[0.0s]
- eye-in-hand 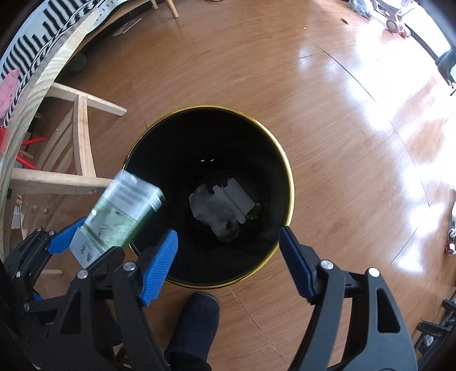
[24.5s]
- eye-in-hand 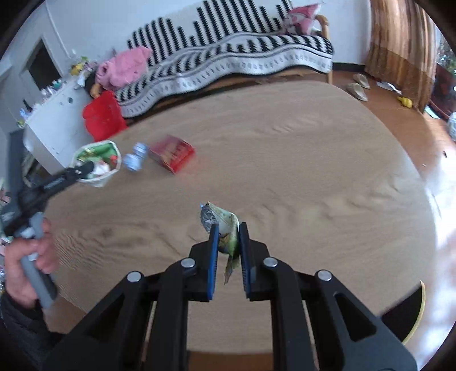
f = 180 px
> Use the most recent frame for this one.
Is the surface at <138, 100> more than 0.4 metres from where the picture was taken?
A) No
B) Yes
B)
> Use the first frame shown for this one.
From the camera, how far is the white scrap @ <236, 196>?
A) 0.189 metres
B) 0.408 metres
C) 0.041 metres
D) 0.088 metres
B)
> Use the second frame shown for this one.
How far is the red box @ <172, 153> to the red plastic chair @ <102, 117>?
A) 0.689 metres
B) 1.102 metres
B)
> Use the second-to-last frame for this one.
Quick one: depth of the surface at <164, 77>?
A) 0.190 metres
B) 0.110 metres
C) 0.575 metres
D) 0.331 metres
C)
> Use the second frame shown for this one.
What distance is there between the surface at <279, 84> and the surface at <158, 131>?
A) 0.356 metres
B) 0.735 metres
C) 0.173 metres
A)
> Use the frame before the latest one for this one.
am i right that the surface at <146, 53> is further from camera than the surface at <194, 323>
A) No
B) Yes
B)
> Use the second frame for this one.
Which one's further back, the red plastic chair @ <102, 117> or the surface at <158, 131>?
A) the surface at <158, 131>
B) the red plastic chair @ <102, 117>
B)
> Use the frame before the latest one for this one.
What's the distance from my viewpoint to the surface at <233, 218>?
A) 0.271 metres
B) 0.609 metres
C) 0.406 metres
C)
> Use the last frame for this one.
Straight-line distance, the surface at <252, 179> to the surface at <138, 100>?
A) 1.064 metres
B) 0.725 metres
A)
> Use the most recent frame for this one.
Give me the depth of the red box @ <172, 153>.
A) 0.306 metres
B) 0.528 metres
A)
